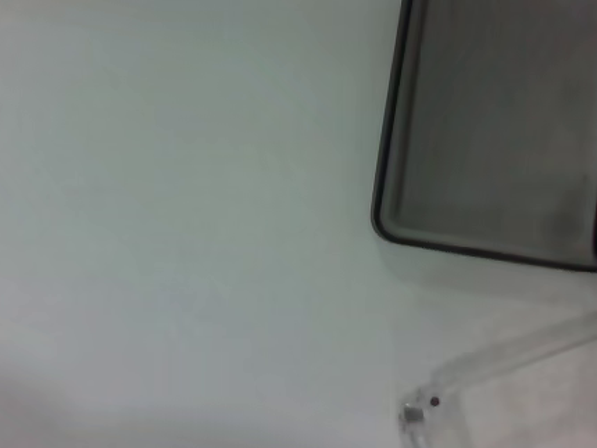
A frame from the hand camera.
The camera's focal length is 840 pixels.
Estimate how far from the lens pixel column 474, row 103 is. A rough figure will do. 26 centimetres
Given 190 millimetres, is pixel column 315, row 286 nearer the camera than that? No
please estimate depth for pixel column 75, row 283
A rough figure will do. 25 centimetres
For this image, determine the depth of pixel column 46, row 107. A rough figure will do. 25 centimetres
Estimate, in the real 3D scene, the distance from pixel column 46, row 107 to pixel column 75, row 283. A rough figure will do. 5 centimetres
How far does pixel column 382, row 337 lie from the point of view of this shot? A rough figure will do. 25 centimetres
